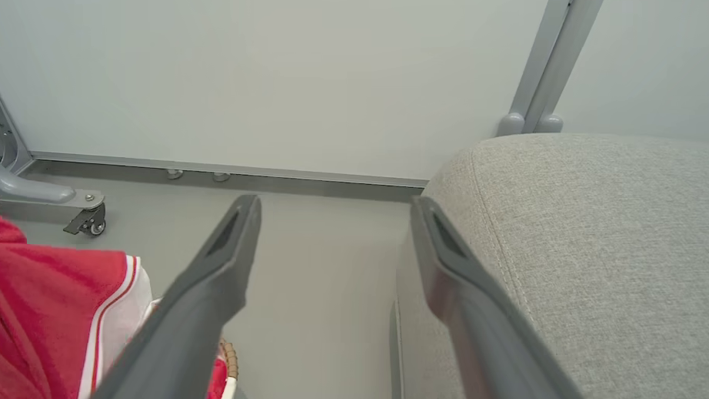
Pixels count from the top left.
Prompt: which is deeper the spot at (x=173, y=378) or the spot at (x=124, y=67)
Response: the spot at (x=124, y=67)

Prompt: Does the spot at (x=217, y=87) appear deeper in the image than the spot at (x=430, y=248)? Yes or no?
Response: yes

Prompt: what depth is the spot at (x=297, y=49) at
[cm]
Response: approximately 58.5 cm

Prompt: How far from the camera would you say the spot at (x=326, y=192) is in cm?
Response: approximately 82.1 cm

Prompt: Is the spot at (x=487, y=353) out past 9 cm from the camera? Yes or no?
Response: no

Prompt: how far away is the spot at (x=430, y=248) from the spot at (x=124, y=67)
[cm]
Response: approximately 69.7 cm

